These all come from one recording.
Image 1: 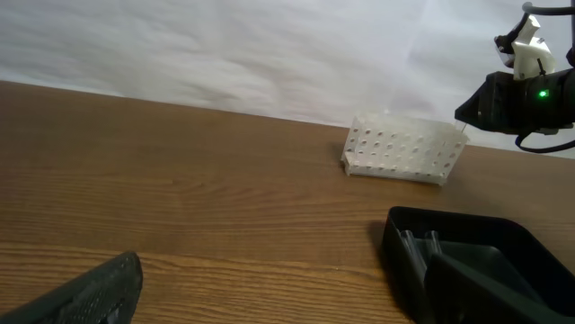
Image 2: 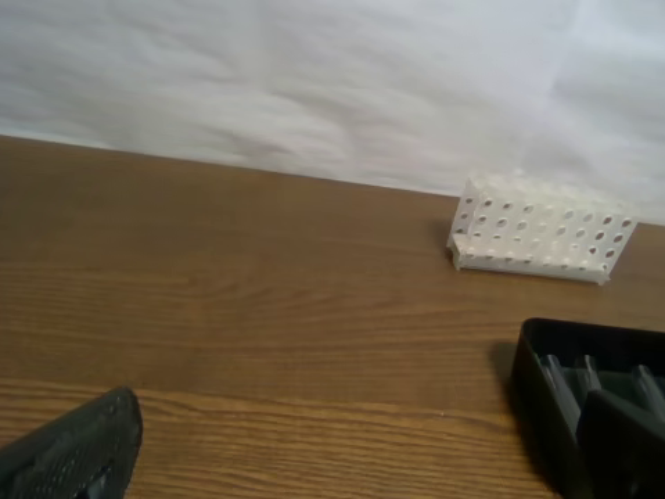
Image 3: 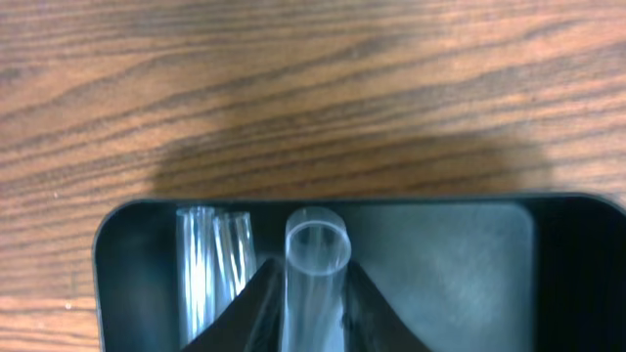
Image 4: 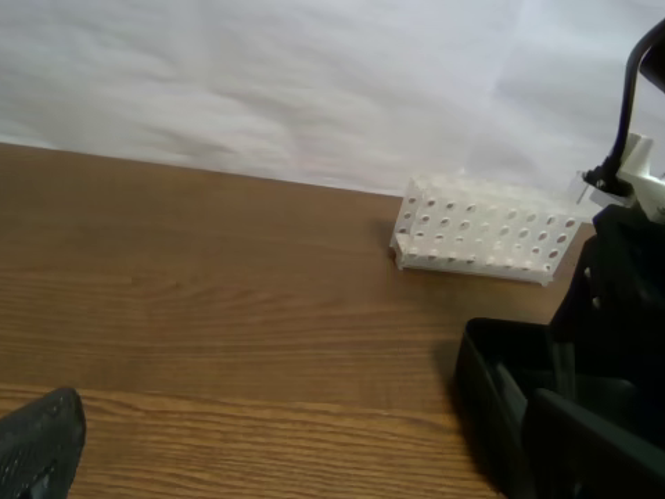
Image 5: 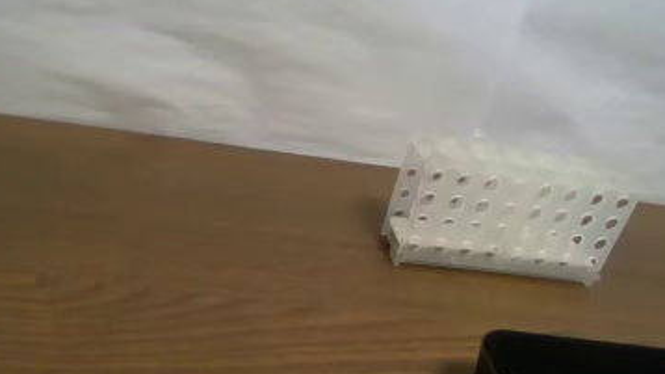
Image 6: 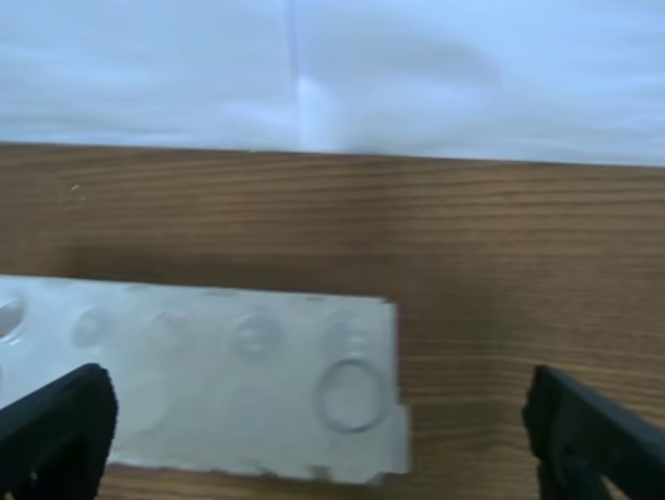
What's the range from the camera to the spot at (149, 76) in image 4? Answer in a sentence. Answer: Relative to the camera, the spot at (149, 76) in image 4 sits at a depth of 539 millimetres.
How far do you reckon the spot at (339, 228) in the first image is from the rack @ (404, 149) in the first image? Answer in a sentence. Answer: Measured point to point, the spot at (339, 228) in the first image and the rack @ (404, 149) in the first image are 189 millimetres apart.
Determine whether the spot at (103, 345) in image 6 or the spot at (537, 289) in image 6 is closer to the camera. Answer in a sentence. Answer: Looking at the spot at (103, 345) in image 6 and the spot at (537, 289) in image 6, what sits nearer the lens is the spot at (103, 345) in image 6.
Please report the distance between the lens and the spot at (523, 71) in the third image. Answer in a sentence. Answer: The estimated depth of the spot at (523, 71) in the third image from the camera is 139 millimetres.
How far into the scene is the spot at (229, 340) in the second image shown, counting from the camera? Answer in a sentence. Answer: The spot at (229, 340) in the second image shown appears at a camera distance of 342 millimetres.
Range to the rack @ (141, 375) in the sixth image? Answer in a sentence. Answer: Looking through the camera, the rack @ (141, 375) in the sixth image is about 145 millimetres away.
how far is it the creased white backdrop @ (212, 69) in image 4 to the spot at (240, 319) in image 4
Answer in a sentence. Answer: In the real scene, the creased white backdrop @ (212, 69) in image 4 and the spot at (240, 319) in image 4 are separated by 338 millimetres, point to point.
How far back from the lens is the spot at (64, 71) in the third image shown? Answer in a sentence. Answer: The distance from the camera to the spot at (64, 71) in the third image shown is 161 millimetres.
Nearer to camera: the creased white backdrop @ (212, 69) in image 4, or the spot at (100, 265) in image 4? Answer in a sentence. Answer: When the creased white backdrop @ (212, 69) in image 4 and the spot at (100, 265) in image 4 are compared by distance to the camera, the closer is the spot at (100, 265) in image 4.
